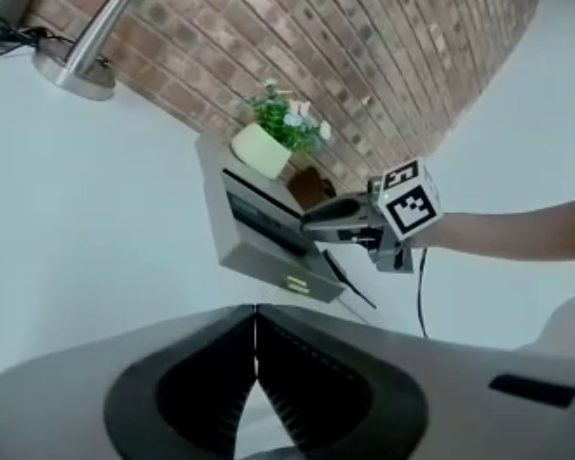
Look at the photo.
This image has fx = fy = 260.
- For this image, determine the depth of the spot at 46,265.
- 5.2 inches.
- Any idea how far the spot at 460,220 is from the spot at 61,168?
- 18.9 inches.
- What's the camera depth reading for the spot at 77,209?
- 7.2 inches.
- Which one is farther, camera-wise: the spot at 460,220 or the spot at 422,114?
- The spot at 422,114.
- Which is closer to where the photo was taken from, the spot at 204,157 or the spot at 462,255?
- The spot at 204,157.
